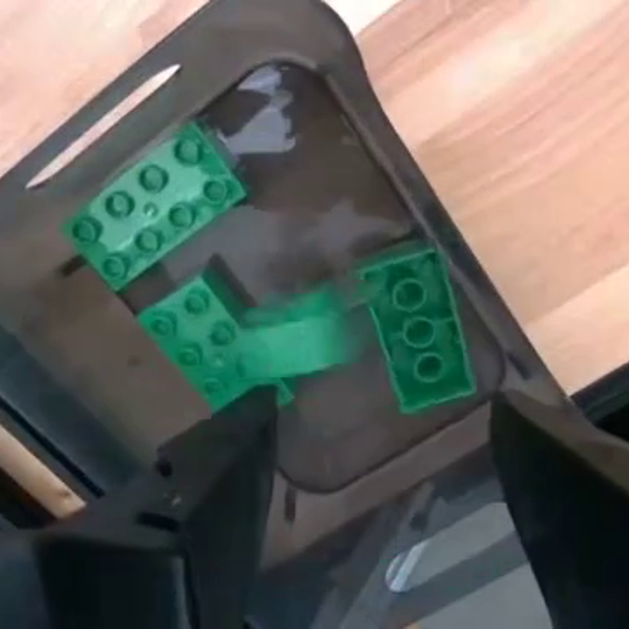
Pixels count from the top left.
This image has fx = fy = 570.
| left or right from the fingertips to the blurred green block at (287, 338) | left |
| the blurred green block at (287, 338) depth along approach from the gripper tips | 10 cm |
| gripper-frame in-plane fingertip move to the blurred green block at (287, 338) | left by 3 cm, down by 2 cm |
